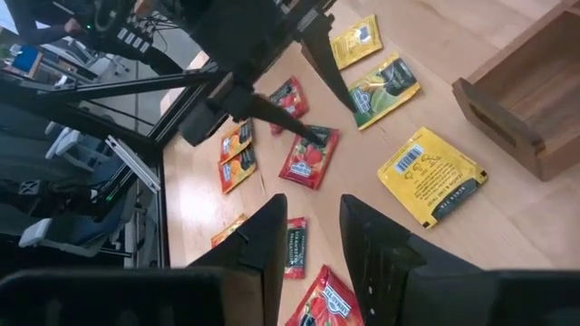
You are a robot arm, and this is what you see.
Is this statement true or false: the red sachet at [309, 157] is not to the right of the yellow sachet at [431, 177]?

true

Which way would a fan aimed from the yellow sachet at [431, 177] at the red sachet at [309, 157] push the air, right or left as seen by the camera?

left

